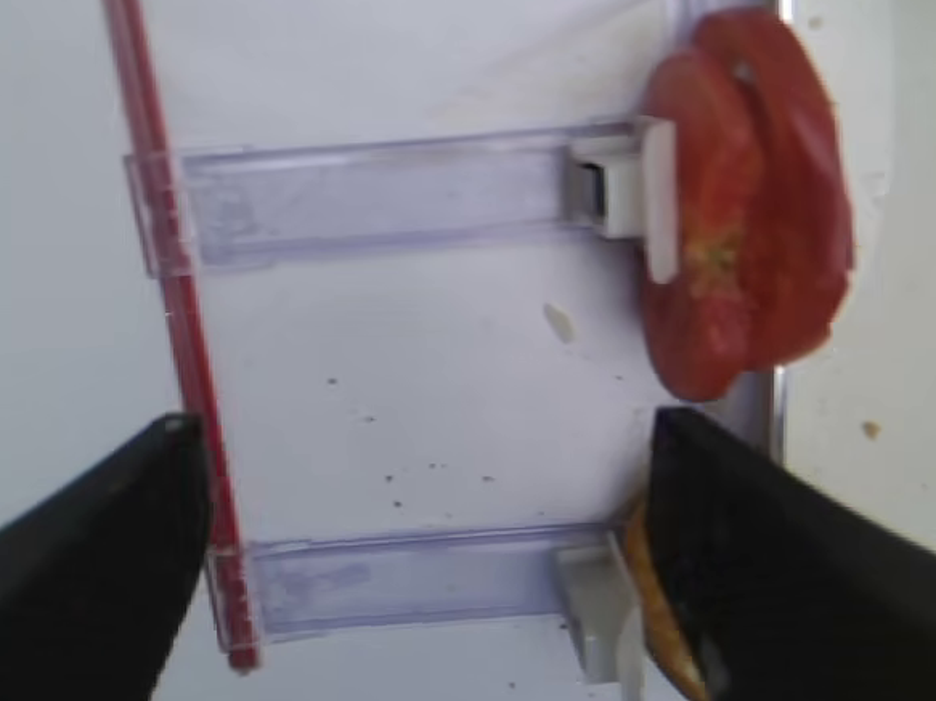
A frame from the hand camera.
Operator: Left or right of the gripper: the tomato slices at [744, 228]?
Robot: right
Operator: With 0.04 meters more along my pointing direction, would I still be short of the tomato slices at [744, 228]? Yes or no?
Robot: yes
